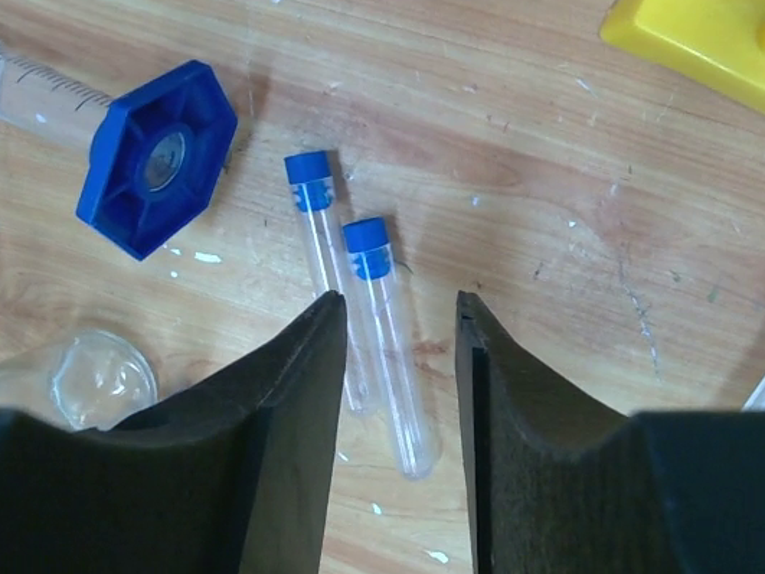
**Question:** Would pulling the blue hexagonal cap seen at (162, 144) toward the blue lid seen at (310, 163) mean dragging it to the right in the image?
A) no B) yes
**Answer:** B)

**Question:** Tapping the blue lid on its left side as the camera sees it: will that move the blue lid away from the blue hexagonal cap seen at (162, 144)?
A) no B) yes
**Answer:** B)

